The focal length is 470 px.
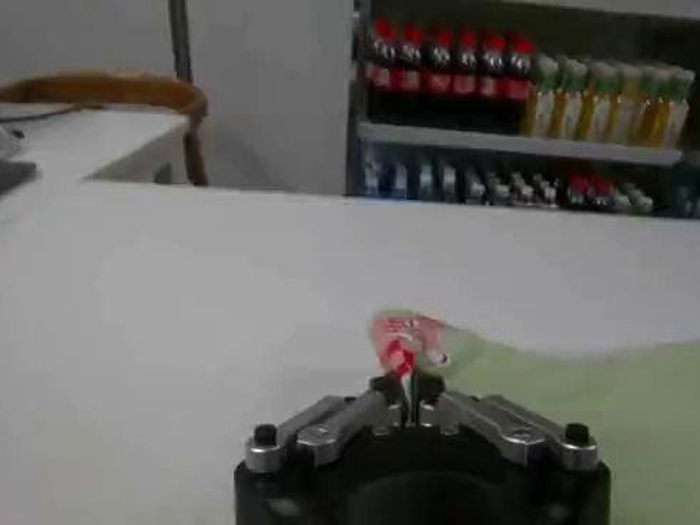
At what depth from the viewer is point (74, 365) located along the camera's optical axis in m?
0.30

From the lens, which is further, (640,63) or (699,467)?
(640,63)

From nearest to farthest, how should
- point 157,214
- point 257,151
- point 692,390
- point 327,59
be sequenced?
point 692,390, point 157,214, point 327,59, point 257,151

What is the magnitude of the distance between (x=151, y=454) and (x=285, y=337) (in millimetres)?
116

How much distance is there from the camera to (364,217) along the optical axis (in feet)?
1.75

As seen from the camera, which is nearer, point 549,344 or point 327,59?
point 549,344

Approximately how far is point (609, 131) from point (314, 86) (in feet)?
3.34

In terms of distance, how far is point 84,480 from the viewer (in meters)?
0.23

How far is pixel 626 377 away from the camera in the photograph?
31.3cm

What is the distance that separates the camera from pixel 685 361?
331 mm

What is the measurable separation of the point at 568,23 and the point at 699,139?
1.770 ft

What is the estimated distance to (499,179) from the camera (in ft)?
4.64

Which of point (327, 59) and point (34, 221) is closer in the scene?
point (34, 221)

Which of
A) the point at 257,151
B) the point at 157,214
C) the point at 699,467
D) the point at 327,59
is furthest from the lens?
the point at 257,151

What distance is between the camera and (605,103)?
1.20 metres

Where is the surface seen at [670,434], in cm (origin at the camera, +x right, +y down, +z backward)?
(19.2, 10.3, -26.7)

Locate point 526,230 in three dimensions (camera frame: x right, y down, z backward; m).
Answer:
(0.203, -0.037, -0.529)

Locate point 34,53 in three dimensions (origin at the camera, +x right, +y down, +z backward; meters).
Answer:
(-1.133, -0.753, -1.765)

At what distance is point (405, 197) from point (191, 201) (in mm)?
872

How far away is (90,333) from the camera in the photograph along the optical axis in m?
0.33

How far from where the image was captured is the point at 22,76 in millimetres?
1802

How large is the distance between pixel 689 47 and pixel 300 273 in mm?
1413

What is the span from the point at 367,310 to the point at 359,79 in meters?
0.88
